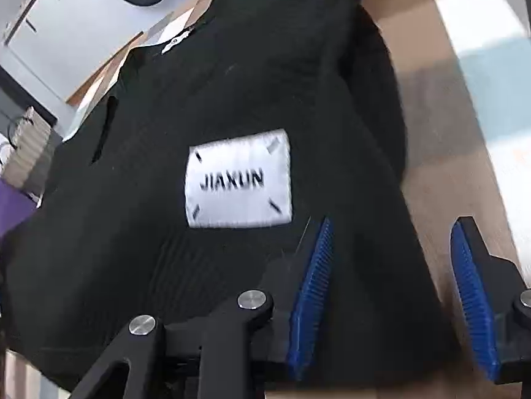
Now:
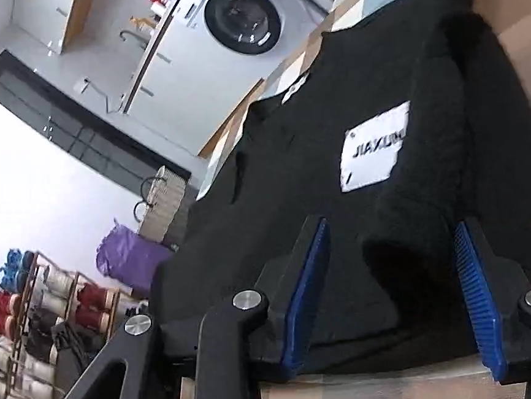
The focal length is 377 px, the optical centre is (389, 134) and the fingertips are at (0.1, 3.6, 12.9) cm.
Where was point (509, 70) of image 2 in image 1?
[383, 50]
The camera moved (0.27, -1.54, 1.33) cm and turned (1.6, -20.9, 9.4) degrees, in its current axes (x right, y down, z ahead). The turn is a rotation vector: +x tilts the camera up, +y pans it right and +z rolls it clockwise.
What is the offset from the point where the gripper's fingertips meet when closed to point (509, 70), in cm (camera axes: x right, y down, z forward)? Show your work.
Same point in image 1: (383, 50)
Lens distortion: small
Corrected for the turn = (383, 50) rotated by (-1.6, 20.9, -9.4) degrees = (511, 47)
Disparity in y = 47 - 70 = -23 px
Pixels from centre = 47 - 134 = -87 px
Depth = (focal length * move down - pixels from centre * move ahead) / disparity = (377 * (-1.54) - (-87) * 1.33) / (-23) = (-580.58 - (-115.71)) / (-23) = -464.87 / (-23) = 20.2 cm
Right of the camera ≈ 6.8 cm
Down from the camera ≈ -3.6 cm
Offset = (right, down, depth) - fingertips = (6.8, -3.6, 20.2) - (0.1, 3.6, 12.9) = (6.7, -7.2, 7.3) cm
If I closed now, would that point be between the fingertips? no
